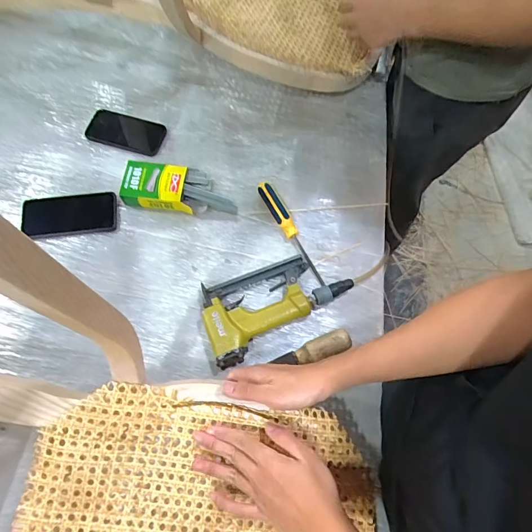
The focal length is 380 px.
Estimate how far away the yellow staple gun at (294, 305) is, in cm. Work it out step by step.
Opposite edges: (205, 331), (354, 284)
True size parallel to the image plane: about 25.7 cm
Size in pixels = sqrt((354 - 205)^2 + (331 - 284)^2) = 156 px
Distance = focal length * true size / size in pixels = 380 * 25.7 / 156 = 62.6 cm
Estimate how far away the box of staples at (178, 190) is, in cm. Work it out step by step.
Opposite edges: (119, 192), (237, 206)
True size parallel to the image plane: about 21.7 cm
Size in pixels = sqrt((237 - 119)^2 + (206 - 192)^2) = 119 px
Distance = focal length * true size / size in pixels = 380 * 21.7 / 119 = 69.3 cm
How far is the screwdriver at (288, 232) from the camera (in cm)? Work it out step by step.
Opposite edges: (261, 182), (324, 285)
True size parallel to the image plane: about 21.3 cm
Size in pixels = sqrt((324 - 261)^2 + (285 - 182)^2) = 121 px
Distance = focal length * true size / size in pixels = 380 * 21.3 / 121 = 66.9 cm
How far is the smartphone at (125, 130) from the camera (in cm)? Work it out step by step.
Opposite edges: (89, 123), (163, 142)
True size parallel to the image plane: about 14.8 cm
Size in pixels = sqrt((163 - 89)^2 + (142 - 123)^2) = 76 px
Distance = focal length * true size / size in pixels = 380 * 14.8 / 76 = 74.0 cm
